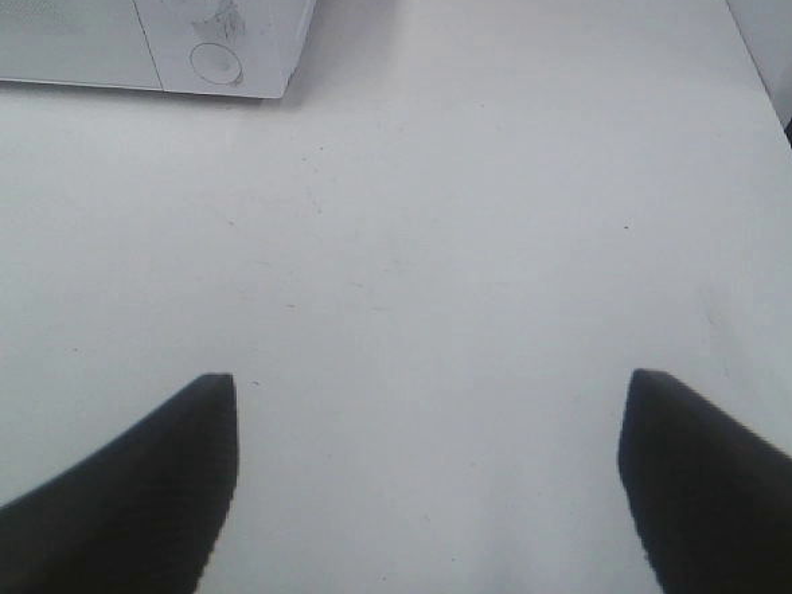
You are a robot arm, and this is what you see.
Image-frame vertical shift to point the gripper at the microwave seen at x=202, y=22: Up
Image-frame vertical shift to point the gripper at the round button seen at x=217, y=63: Up
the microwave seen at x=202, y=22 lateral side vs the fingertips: Left
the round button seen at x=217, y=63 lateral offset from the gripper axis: Left 15 centimeters
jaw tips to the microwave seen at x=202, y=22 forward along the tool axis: 39 centimeters
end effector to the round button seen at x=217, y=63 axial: 41 centimeters
